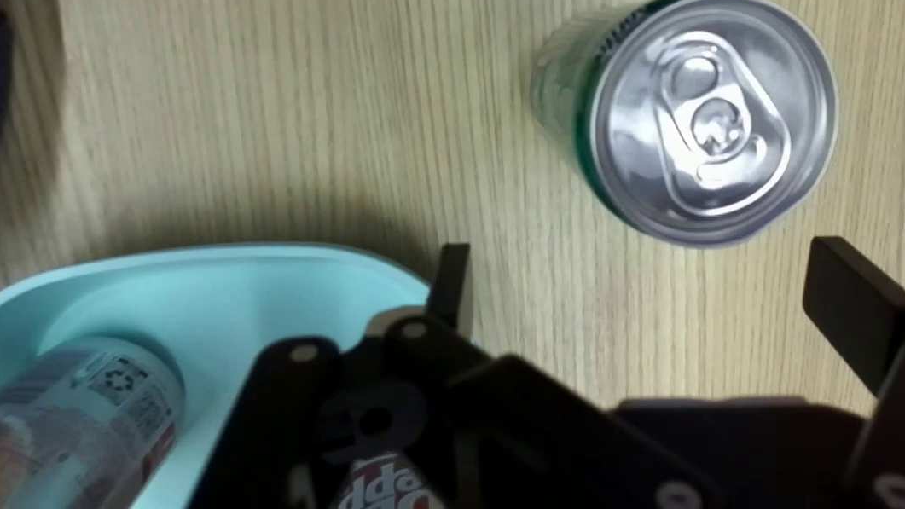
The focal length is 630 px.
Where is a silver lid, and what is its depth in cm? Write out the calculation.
Position in the image: (711, 124)
Edge pixels: (608, 193), (817, 41)
Span in pixels = sqrt((817 - 608)^2 + (193 - 41)^2) = 258 px
True span ≈ 5.5 cm
Depth = focal length * true span / span in pixels = 630 * 5.5 / 258 = 13.4 cm
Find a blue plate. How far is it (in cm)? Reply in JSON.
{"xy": [204, 303], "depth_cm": 23.8}
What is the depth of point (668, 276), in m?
0.266
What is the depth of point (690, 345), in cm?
27.6
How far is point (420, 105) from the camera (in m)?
0.235
